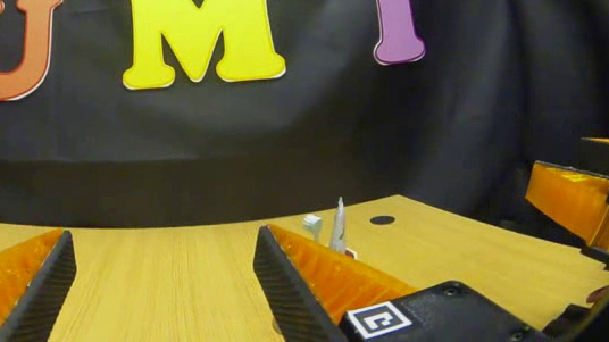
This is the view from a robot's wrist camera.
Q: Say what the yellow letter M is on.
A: On the black backdrop
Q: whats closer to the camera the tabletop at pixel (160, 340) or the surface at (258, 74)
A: tabletop at pixel (160, 340)
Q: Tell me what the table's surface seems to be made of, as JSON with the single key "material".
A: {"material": "wood"}
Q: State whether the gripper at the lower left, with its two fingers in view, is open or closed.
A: The gripper is open.
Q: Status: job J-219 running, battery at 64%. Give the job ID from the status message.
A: J-219
